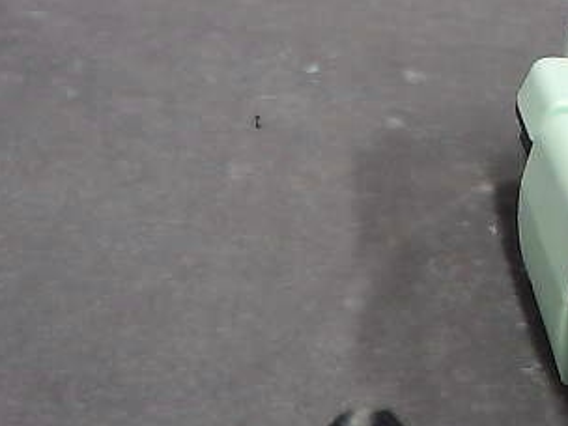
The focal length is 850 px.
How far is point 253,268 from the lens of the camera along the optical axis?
0.349m

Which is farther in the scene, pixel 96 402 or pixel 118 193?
pixel 118 193

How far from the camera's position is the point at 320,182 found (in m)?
0.409

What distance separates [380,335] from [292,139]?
0.158m

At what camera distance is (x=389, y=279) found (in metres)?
0.346

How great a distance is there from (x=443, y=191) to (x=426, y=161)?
1.19 inches

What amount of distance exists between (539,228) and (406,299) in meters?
0.059

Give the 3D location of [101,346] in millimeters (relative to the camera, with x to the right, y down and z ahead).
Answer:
(-64, 47, 305)

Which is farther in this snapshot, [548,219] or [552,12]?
[552,12]

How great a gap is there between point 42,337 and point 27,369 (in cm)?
1.6

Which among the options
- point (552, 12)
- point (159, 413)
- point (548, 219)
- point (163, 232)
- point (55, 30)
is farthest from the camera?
point (552, 12)

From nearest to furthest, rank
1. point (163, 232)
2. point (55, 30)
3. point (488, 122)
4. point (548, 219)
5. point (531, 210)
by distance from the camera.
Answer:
1. point (548, 219)
2. point (531, 210)
3. point (163, 232)
4. point (488, 122)
5. point (55, 30)

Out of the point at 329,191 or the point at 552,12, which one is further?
the point at 552,12

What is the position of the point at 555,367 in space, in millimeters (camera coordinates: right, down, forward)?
(100, 57, 303)

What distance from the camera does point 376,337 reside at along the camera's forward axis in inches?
12.38

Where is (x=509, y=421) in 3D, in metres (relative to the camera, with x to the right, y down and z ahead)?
(0.076, 0.070, 0.279)

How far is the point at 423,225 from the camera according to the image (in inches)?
15.02

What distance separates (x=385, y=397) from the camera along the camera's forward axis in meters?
0.288

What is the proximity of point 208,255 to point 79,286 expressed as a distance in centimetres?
5.3

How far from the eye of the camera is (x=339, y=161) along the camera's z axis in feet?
1.404

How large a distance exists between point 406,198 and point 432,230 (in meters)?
0.029

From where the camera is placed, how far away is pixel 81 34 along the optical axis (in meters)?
0.550

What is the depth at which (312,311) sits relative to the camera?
32.6cm
